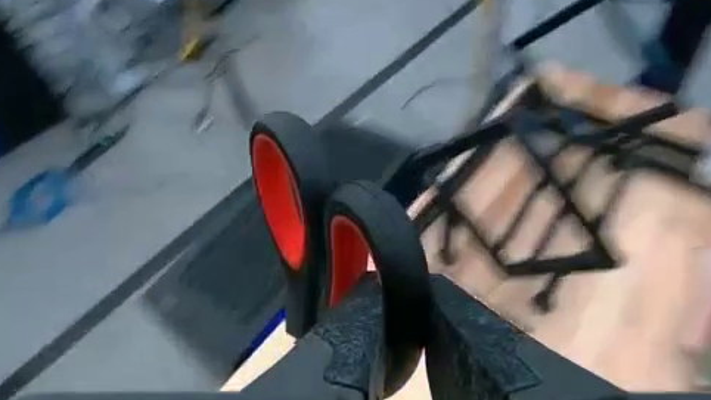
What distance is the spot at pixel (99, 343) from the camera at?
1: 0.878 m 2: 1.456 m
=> 2
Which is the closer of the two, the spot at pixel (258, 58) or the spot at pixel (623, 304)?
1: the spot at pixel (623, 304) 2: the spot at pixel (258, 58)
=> 1
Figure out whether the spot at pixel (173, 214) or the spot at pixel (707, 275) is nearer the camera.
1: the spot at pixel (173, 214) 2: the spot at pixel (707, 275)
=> 2
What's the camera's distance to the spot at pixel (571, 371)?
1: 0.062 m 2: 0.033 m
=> 1
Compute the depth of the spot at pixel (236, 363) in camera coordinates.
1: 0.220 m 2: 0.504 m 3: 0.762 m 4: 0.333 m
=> 3
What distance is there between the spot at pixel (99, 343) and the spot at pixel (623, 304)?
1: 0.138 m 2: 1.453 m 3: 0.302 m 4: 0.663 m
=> 2
